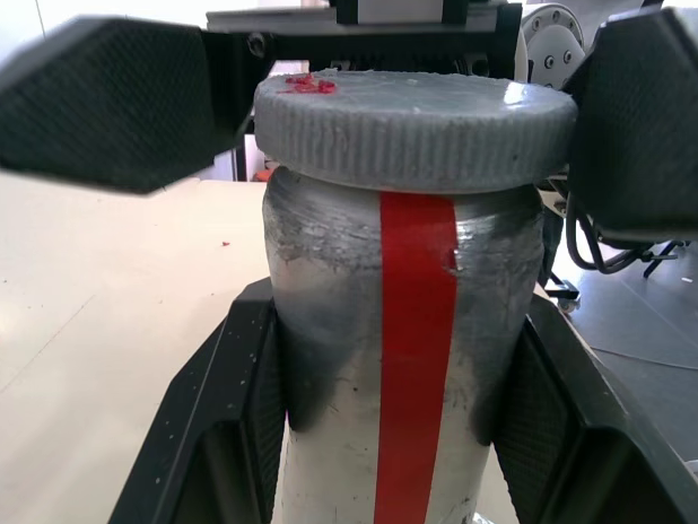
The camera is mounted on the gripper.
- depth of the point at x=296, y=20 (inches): 4.0
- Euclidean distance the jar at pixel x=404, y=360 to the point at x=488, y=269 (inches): 0.7
